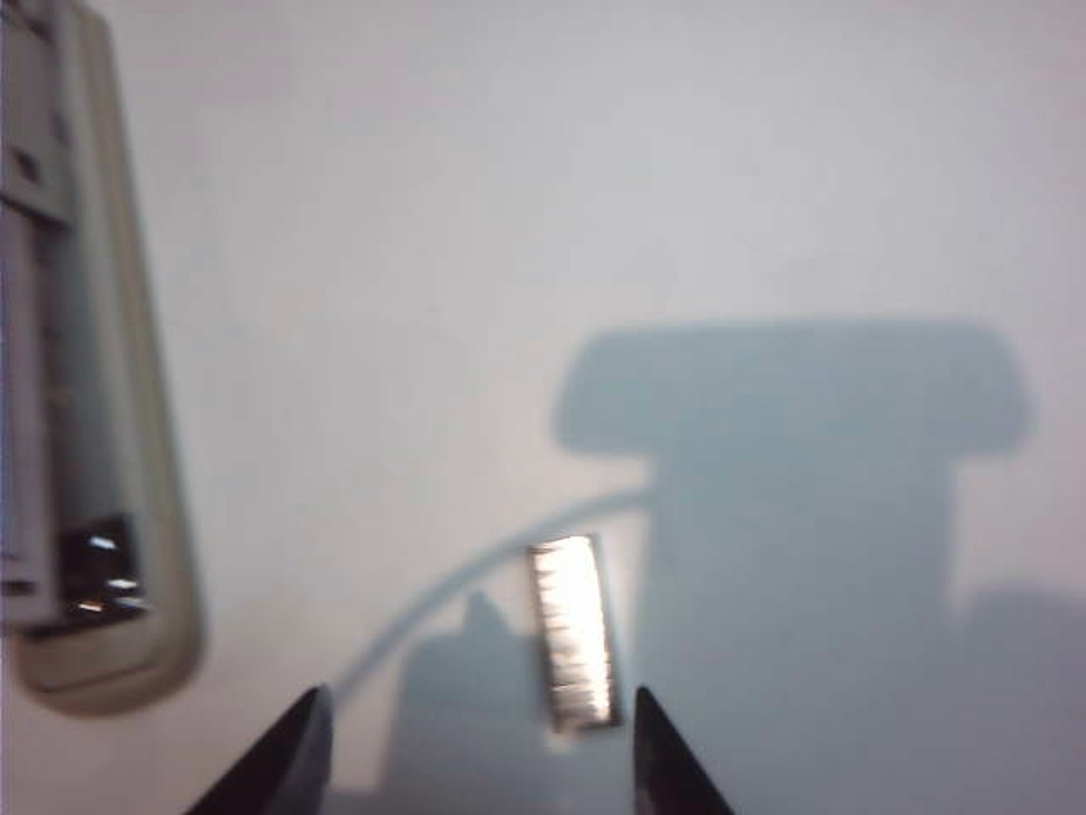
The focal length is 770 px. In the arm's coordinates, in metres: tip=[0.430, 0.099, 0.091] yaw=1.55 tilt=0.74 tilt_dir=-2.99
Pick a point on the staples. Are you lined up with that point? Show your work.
Staples: pixel (570, 634)
Spot straight below the gripper: (549, 651)
Error right in the picture ≈ 0.004 m
Error up in the picture ≈ 0.003 m
Picture right, in the arm's axes = (cos(yaw), sin(yaw)) = (cos(1.55), sin(1.55)) = (0.021, 1.000)
Picture up, in the arm's axes = (-sin(yaw), cos(yaw)) = (-1.000, 0.021)
Move = error right × picture right + error up × picture up = 0.004 × (0.021, 1.000) + 0.003 × (-1.000, 0.021) = (-0.003, 0.004) m
Goal = tip + move = (0.430, 0.099) + (-0.003, 0.004) = (0.427, 0.103) m
Distance to move = √((-0.003)² + 0.004²) = 0.005 m
Lined up (within 0.02 m)? 0.005 < 0.02, so yes
